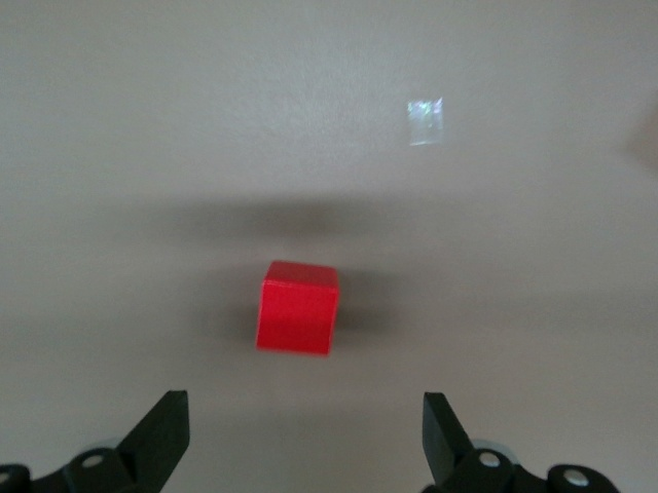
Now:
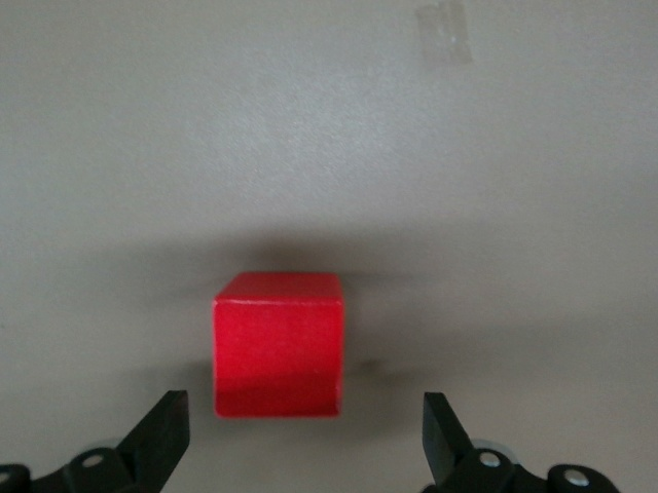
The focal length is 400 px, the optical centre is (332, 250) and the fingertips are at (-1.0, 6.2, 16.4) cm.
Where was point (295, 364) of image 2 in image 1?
[307, 323]
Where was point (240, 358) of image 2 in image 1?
[274, 318]
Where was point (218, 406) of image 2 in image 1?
[258, 343]
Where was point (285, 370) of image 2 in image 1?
[300, 326]
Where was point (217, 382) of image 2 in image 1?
[259, 330]
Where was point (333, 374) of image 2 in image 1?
[328, 332]
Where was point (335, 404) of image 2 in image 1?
[327, 349]
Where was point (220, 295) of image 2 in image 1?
[266, 277]
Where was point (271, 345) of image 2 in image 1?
[294, 311]
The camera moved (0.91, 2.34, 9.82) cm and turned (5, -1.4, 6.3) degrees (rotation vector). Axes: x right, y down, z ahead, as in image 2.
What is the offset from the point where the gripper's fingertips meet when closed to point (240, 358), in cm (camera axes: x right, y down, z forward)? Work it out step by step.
Match in image 1: (274, 318)
Lens distortion: small
Corrected for the turn = (274, 318) rotated by (-5, 1.4, -6.3) degrees = (293, 360)
Disparity in x = 293 - 240 = 53 px
Pixels from centre = 293 - 332 = -39 px
Depth = (focal length * move right - pixels from centre * move ahead) / disparity = (400 * 0.91 - (-39) * 9.82) / 53 = (364 - (-382.98)) / 53 = 746.98 / 53 = 14.1 cm
Right of the camera = (x - centre x) * depth / focal length = (240 - 332) * 14.1 / 400 = -3.2 cm
Down from the camera = (y - centre y) * depth / focal length = (358 - 250) * 14.1 / 400 = 3.8 cm
Offset = (right, down, depth) - fingertips = (-3.2, 3.8, 14.1) - (-1.0, 6.2, 16.4) = (-2.2, -2.4, -2.3) cm
Between the fingers? no
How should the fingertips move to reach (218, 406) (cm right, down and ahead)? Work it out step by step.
Match in image 1: (258, 343)
Lens distortion: small
Corrected for the turn = (258, 343) rotated by (-5, 1.4, -6.3) degrees = (279, 387)
Disparity in x = 279 - 218 = 61 px
Pixels from centre = 279 - 332 = -53 px
Depth = (focal length * move right - pixels from centre * move ahead) / disparity = (400 * 0.91 - (-53) * 9.82) / 61 = (364 - (-520.46)) / 61 = 884.46 / 61 = 14.5 cm
Right of the camera = (x - centre x) * depth / focal length = (218 - 332) * 14.5 / 400 = -4.1 cm
Down from the camera = (y - centre y) * depth / focal length = (406 - 250) * 14.5 / 400 = 5.7 cm
Offset = (right, down, depth) - fingertips = (-4.1, 5.7, 14.5) - (-1.0, 6.2, 16.4) = (-3.1, -0.5, -1.9) cm
Between the fingers? maybe
